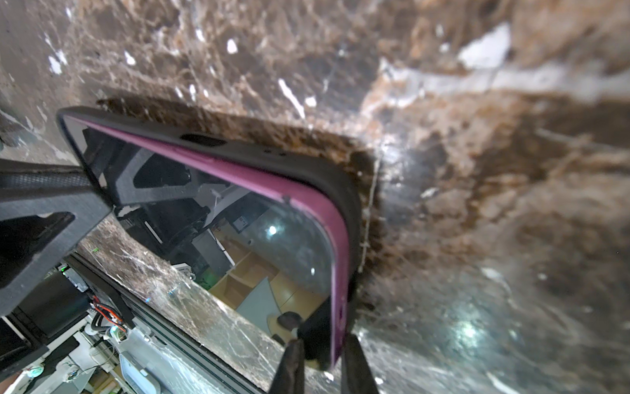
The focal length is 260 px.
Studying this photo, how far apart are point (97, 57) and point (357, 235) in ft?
0.392

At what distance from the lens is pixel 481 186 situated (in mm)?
53

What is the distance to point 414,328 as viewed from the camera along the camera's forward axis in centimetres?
8.3

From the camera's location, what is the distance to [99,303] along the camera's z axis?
345 mm

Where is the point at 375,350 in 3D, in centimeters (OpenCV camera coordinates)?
(2.4, 5.6, 10.0)

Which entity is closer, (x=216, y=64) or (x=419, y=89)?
(x=419, y=89)

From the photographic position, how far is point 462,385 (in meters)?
0.083

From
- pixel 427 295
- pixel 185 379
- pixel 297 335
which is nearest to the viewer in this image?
pixel 427 295

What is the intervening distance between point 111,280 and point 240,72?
1.158 feet

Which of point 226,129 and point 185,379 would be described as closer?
point 226,129

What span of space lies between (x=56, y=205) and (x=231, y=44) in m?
0.125

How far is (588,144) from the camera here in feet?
0.135

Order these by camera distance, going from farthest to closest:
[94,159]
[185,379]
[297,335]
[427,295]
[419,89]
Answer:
[185,379]
[94,159]
[297,335]
[427,295]
[419,89]

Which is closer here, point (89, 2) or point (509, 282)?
point (509, 282)

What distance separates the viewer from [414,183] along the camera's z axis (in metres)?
0.060

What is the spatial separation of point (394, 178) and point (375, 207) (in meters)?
0.010

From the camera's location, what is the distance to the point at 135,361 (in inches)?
23.43

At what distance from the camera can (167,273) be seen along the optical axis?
192 millimetres

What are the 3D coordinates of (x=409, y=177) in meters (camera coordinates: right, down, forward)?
(0.022, -0.004, 0.060)

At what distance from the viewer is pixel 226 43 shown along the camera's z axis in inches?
2.76

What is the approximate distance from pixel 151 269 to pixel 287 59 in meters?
0.205

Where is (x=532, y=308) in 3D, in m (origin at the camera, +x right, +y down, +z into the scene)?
(0.051, 0.025, 0.059)

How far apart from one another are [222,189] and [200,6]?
0.155ft
